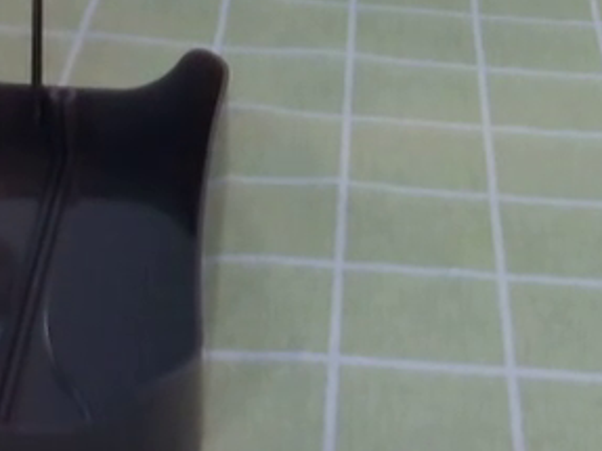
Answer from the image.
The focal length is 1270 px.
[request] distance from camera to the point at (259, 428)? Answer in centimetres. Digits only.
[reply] 33.1
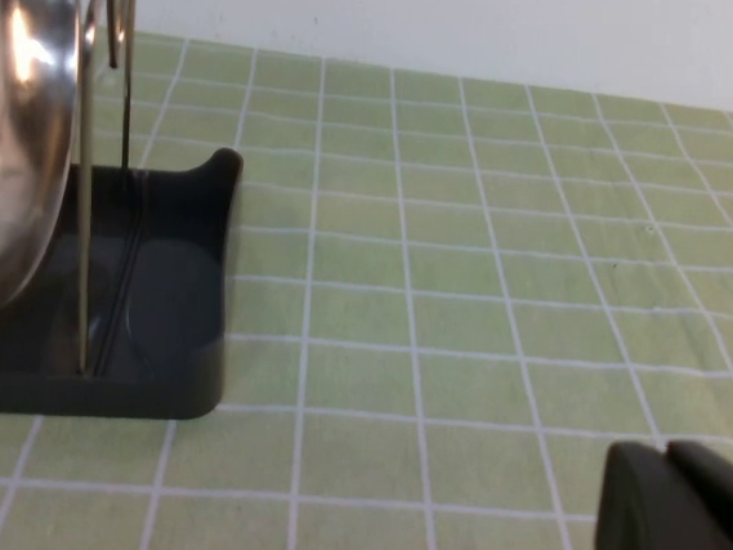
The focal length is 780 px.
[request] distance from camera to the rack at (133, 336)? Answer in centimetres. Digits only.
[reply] 33.8
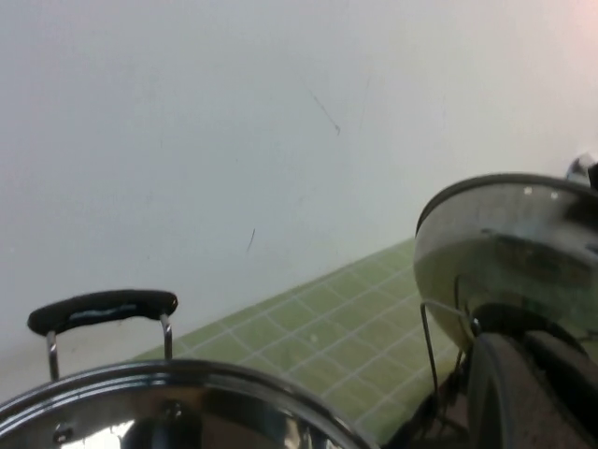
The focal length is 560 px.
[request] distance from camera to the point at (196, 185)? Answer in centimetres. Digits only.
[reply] 49.1
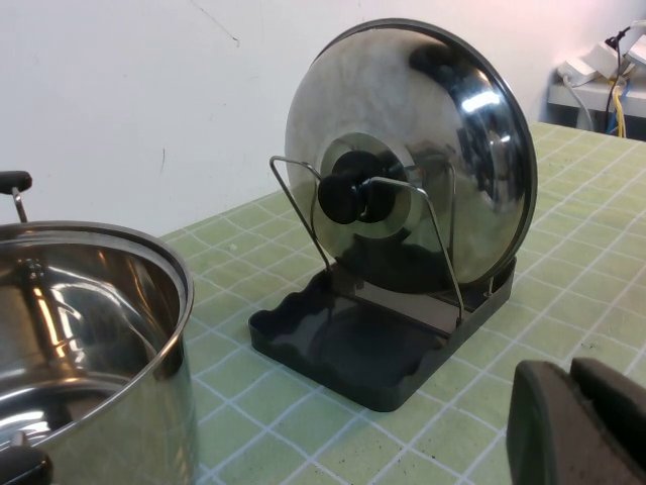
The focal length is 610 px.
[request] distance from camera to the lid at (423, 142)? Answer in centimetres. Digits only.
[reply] 42.1
